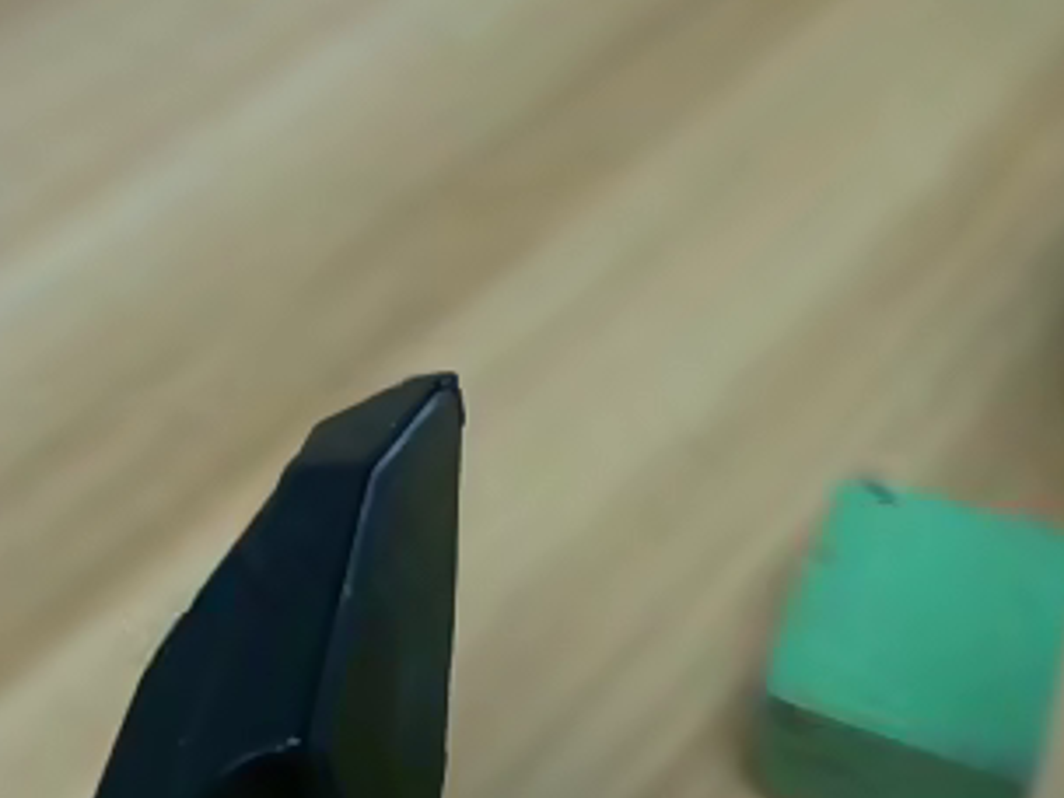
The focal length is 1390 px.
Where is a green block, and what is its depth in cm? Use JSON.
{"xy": [929, 621], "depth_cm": 20.7}
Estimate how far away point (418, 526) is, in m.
0.104
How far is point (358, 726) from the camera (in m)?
0.082
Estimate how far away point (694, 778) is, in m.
0.234
